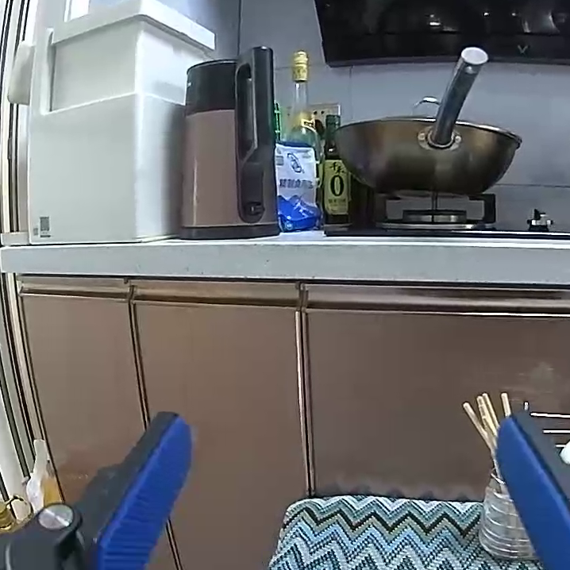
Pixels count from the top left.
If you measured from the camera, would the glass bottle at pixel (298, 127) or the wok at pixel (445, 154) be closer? The wok.
